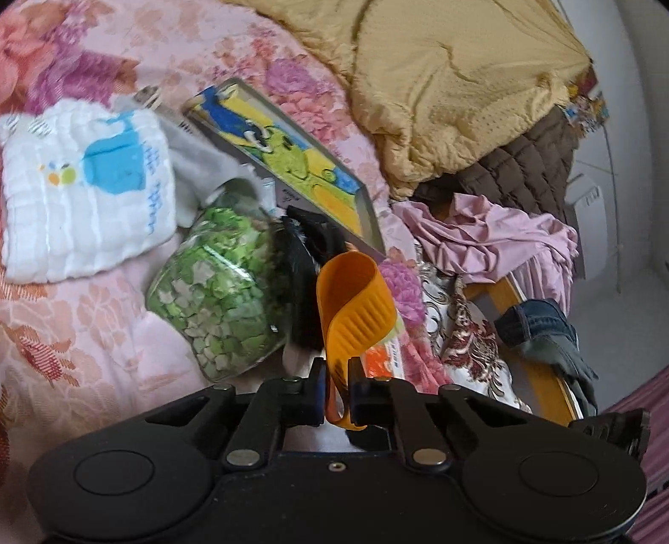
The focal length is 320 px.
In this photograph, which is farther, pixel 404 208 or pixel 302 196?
pixel 404 208

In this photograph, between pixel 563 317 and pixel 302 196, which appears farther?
pixel 563 317

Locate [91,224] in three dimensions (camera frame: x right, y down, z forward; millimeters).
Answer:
(-128, -27, 130)

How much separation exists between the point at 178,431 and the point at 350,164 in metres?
0.705

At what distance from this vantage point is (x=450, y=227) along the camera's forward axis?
0.675m

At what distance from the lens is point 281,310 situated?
0.209m

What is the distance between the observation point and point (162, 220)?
176mm

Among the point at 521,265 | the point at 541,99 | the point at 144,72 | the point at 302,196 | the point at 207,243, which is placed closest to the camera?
the point at 207,243

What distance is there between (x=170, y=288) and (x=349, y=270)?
0.117 meters

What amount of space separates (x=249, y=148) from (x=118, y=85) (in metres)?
0.228

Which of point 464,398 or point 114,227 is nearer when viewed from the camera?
point 464,398

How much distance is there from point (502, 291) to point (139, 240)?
673mm

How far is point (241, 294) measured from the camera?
7.75 inches

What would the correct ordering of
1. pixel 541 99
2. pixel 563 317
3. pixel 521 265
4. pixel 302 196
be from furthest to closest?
1. pixel 541 99
2. pixel 521 265
3. pixel 563 317
4. pixel 302 196

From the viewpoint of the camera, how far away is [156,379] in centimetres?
16.5

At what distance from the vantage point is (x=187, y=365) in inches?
7.45

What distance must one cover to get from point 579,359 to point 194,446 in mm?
631

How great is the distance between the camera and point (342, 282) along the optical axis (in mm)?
182

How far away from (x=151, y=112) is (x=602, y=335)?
3.007 meters

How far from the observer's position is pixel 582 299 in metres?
2.038

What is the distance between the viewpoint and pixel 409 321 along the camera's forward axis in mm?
469

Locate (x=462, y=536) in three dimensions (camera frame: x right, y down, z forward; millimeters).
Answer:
(21, 42, 34)

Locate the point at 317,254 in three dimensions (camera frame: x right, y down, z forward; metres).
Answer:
(-0.014, -0.015, 0.265)
